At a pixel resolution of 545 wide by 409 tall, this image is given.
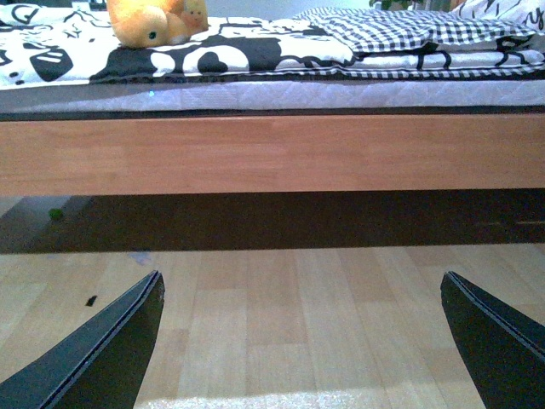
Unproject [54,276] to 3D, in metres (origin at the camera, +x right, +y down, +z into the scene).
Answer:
(-0.567, 0.179, 0.875)

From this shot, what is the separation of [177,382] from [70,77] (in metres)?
0.600

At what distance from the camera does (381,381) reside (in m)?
0.626

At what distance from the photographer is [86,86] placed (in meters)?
0.631

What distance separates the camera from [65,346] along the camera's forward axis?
70 millimetres

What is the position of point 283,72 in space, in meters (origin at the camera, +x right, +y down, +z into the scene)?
(0.021, -0.264, 0.657)

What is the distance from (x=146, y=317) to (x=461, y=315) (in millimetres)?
83

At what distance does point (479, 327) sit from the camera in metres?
0.083

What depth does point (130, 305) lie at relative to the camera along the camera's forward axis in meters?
0.082

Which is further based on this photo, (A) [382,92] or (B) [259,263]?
(B) [259,263]

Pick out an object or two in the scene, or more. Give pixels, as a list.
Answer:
- toy (154, 20)

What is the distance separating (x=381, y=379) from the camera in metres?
0.630

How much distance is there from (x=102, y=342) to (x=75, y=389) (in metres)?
0.010

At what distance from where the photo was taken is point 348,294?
2.727 ft

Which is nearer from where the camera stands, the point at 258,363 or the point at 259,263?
the point at 258,363

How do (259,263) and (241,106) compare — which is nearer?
(241,106)

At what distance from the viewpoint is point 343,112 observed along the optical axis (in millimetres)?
687

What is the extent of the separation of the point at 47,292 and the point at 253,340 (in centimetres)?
53.1
